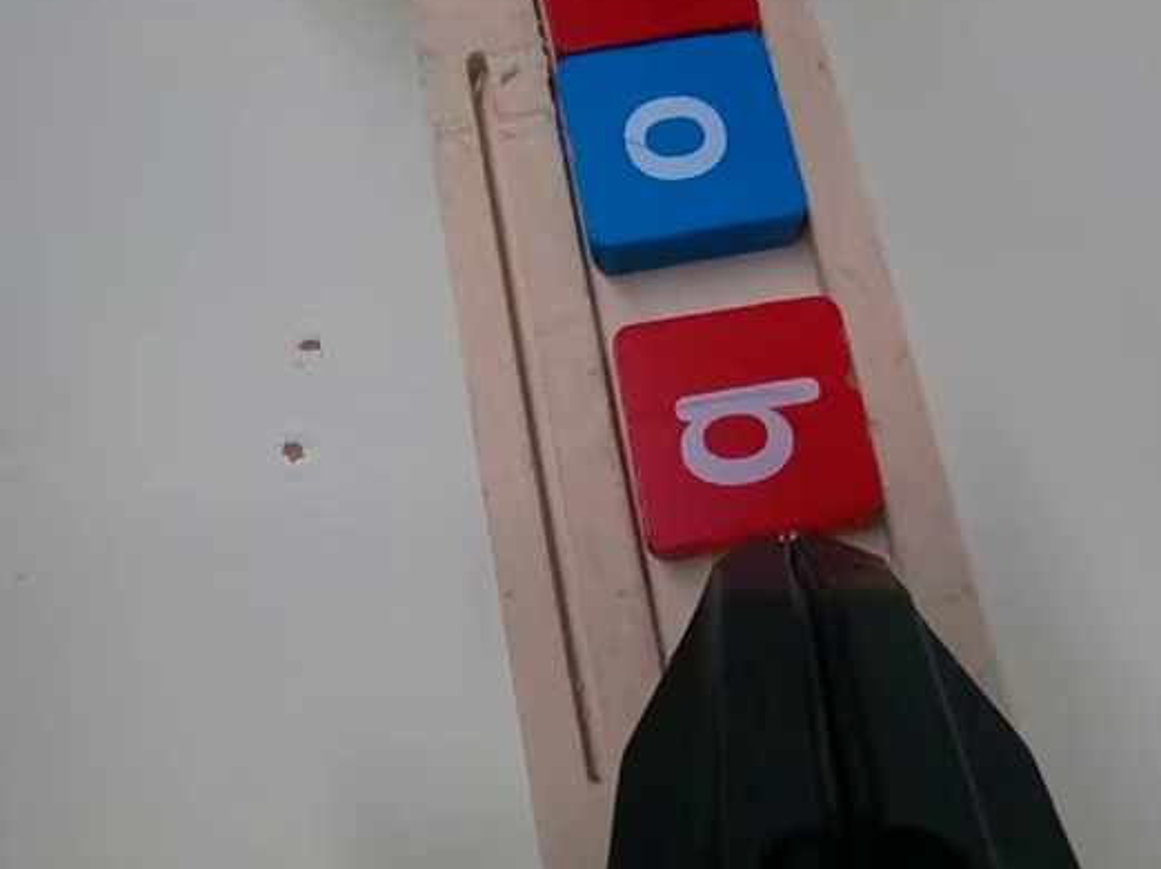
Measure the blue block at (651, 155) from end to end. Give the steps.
Physical size ≈ 3.0 cm
Edges: (575, 170), (787, 130)
Apparent size = √((787 − 575)² + (170 − 130)²) = 216 px
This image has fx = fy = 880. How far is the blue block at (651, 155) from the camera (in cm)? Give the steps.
Depth = focal length × physical size / apparent size = 880 × 3.0 / 216 = 12.2 cm
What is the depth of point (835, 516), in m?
0.102
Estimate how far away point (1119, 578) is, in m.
0.128
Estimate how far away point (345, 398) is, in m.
0.131
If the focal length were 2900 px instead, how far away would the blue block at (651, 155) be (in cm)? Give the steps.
Depth = focal length × physical size / apparent size = 2900 × 3.0 / 216 = 40.3 cm
